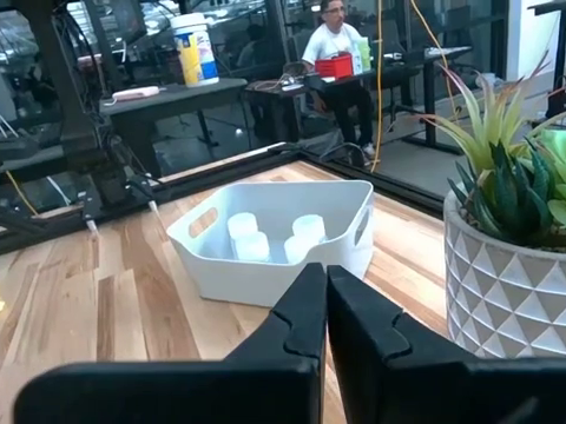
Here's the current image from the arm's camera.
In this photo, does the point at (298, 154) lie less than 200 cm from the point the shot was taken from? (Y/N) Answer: Y
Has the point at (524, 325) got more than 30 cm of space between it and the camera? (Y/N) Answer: N
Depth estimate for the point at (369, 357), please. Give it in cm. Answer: approximately 6.4 cm
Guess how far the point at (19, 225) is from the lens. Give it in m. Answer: approximately 0.680 m
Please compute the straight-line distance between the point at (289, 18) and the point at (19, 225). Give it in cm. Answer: approximately 286.6 cm
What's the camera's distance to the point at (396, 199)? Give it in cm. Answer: approximately 57.6 cm
